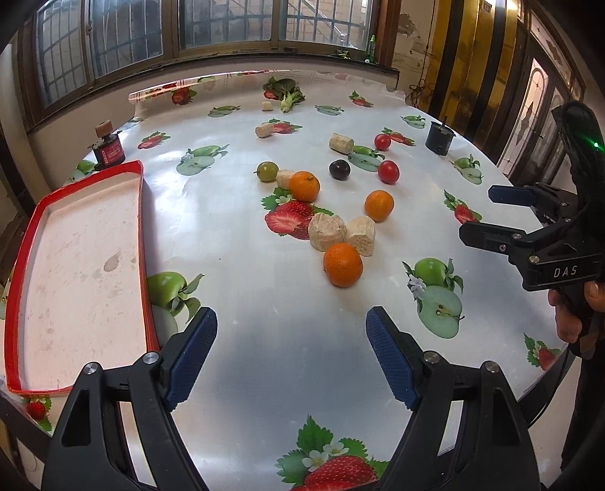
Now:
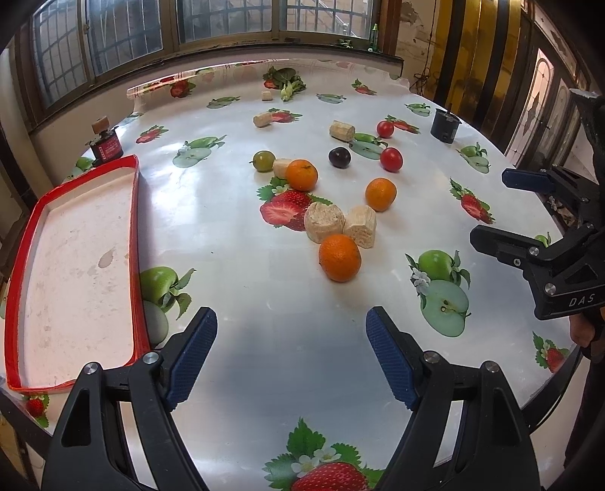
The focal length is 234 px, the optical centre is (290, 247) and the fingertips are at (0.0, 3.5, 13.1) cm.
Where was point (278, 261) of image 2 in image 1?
[283, 268]
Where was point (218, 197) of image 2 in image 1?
[223, 205]
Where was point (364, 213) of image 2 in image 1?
[365, 223]
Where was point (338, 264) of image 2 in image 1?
[342, 271]
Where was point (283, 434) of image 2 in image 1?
[292, 431]
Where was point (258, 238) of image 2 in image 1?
[263, 245]
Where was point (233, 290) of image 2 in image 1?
[240, 295]
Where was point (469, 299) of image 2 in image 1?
[462, 303]
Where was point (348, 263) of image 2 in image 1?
[351, 270]
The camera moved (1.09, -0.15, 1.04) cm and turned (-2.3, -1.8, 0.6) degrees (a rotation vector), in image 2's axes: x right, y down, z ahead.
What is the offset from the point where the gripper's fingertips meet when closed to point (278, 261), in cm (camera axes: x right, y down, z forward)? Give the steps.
Match in image 1: (283, 268)
Lens distortion: small
With the camera's turn undone = (283, 268) rotated by (2.3, 1.8, -0.6) degrees = (291, 259)
Shift in x = 291 - 278 = 13 px
Pixels from centre = 291 - 290 = 1 px
Depth = (focal length · move right - pixels from centre · move ahead) / shift = (234 · 1.09 - 1 · 1.04) / 13 = (255.06 - 1.04) / 13 = 254.02 / 13 = 19.5 cm
Right of the camera = (x - centre x) · depth / focal length = (278 - 290) · 19.5 / 234 = -1.0 cm
Down from the camera = (y - centre y) · depth / focal length = (261 - 247) · 19.5 / 234 = 1.2 cm
Offset = (right, down, depth) - fingertips = (-1.0, 1.2, 19.5) - (0.0, 3.5, 13.1) = (-1.0, -2.3, 6.4) cm
Between the fingers? no
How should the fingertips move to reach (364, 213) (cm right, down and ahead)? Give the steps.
Match in image 1: (365, 223)
Lens distortion: small
With the camera's turn undone = (365, 223) rotated by (2.3, 1.8, -0.6) degrees = (373, 212)
Shift in x = 373 - 364 = 9 px, too small to triangulate
Estimated depth ≈ 19.9 cm
Right of the camera ≈ 6.6 cm
Down from the camera ≈ -3.1 cm
Offset = (right, down, depth) - fingertips = (6.6, -3.1, 19.9) - (0.0, 3.5, 13.1) = (6.6, -6.6, 6.8) cm
Between the fingers? no
